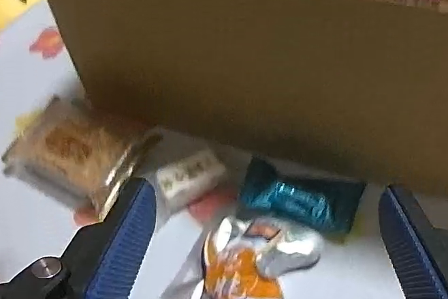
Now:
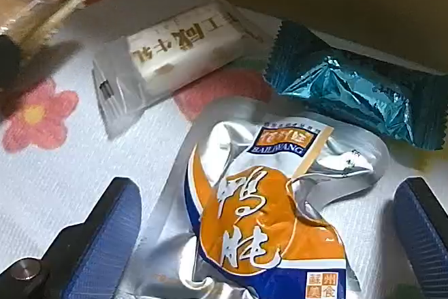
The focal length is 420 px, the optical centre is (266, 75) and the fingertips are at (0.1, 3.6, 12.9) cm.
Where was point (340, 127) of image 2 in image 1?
[292, 224]
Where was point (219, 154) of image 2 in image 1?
[224, 236]
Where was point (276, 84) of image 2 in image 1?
[247, 200]
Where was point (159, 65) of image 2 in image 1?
[177, 189]
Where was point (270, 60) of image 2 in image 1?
[243, 184]
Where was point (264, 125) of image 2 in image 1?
[251, 222]
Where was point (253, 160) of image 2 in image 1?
[241, 241]
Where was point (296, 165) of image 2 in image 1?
[262, 246]
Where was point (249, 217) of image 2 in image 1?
[231, 271]
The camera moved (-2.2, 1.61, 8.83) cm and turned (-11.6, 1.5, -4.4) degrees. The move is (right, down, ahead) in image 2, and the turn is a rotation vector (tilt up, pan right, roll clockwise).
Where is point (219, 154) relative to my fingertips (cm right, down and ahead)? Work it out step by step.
Same point in image 1: (224, 236)
Lens distortion: too large to triangulate
Depth ≈ 12.3 cm
Right of the camera = (x - centre x) * depth / focal length = (219 - 266) * 12.3 / 420 = -1.4 cm
Down from the camera = (y - centre y) * depth / focal length = (154 - 75) * 12.3 / 420 = 2.3 cm
Offset = (right, down, depth) - fingertips = (-1.4, 2.3, 12.3) - (0.1, 3.6, 12.9) = (-1.5, -1.3, -0.6) cm
Would closing now pinch that exact spot? maybe
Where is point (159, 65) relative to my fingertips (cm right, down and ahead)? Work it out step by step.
Same point in image 1: (177, 189)
Lens distortion: too large to triangulate
Depth ≈ 13.6 cm
Right of the camera = (x - centre x) * depth / focal length = (159 - 266) * 13.6 / 420 = -3.5 cm
Down from the camera = (y - centre y) * depth / focal length = (65 - 75) * 13.6 / 420 = -0.3 cm
Offset = (right, down, depth) - fingertips = (-3.5, -0.3, 13.6) - (0.1, 3.6, 12.9) = (-3.6, -3.9, 0.7) cm
Would closing now pinch that exact spot? no
